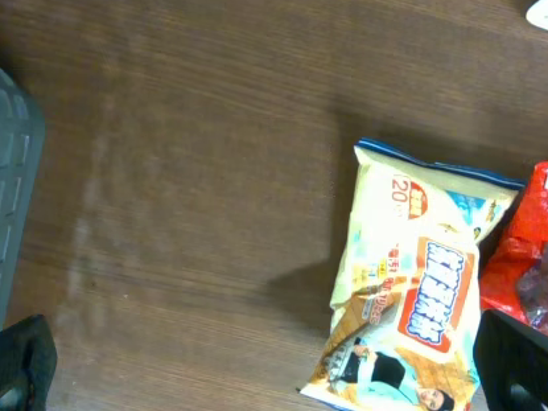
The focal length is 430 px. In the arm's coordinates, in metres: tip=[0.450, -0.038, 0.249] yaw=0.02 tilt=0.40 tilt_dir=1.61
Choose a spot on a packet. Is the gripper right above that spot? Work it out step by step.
Packet: pixel (394, 373)
Where the gripper would land: (269, 207)
Error right in the picture ≈ 0.093 m
Error up in the picture ≈ -0.116 m
Picture right, in the arm's axes = (cos(yaw), sin(yaw)) = (cos(0.02), sin(0.02)) = (1.000, 0.020)
Picture up, in the arm's axes = (-sin(yaw), cos(yaw)) = (-0.020, 1.000)
Move = error right * picture right + error up * picture up = 0.093 * (1.000, 0.020) + (-0.116) * (-0.020, 1.000) = (0.095, -0.114) m
New position = tip + move = (0.450, -0.038) + (0.095, -0.114) = (0.545, -0.152) m
Length of the move = sqrt(0.095^2 + (-0.114)^2) = 0.148 m
Lined up (within 0.02 m)? 0.148 >= 0.02, so no
